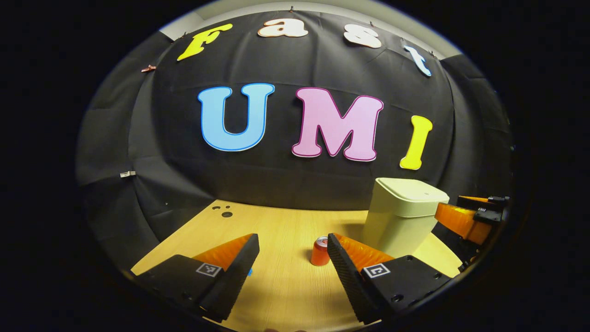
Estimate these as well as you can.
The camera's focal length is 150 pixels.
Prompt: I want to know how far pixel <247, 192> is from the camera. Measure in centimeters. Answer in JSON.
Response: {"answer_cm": 70.2}

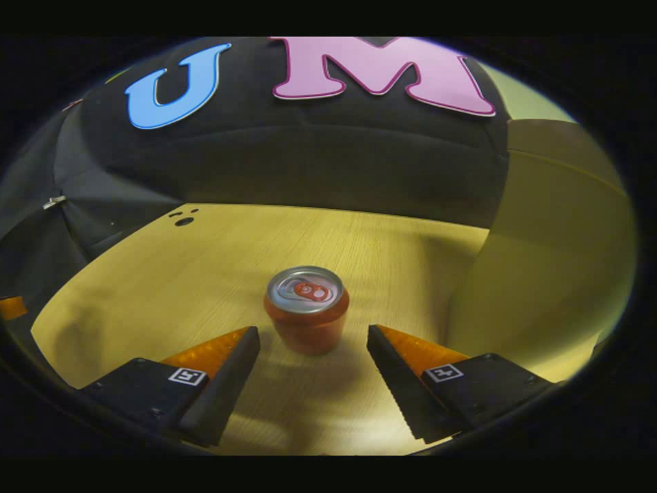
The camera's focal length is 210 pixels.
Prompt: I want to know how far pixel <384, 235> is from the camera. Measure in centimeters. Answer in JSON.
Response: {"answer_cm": 40.6}

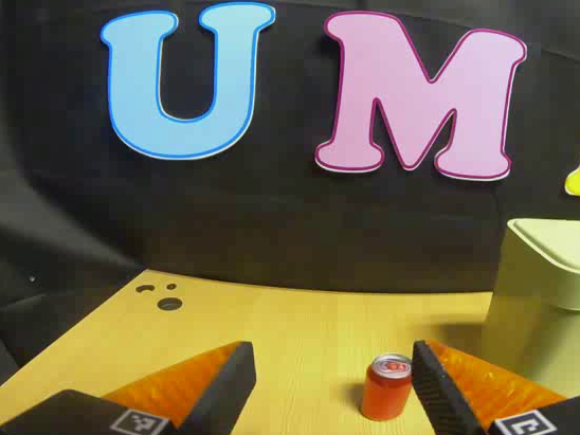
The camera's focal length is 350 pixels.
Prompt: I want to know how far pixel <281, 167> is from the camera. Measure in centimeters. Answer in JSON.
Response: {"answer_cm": 60.5}

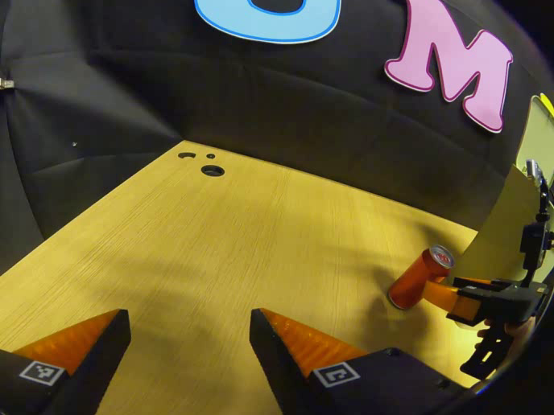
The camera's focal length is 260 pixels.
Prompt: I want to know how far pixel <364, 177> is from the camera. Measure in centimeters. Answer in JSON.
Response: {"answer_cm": 66.9}

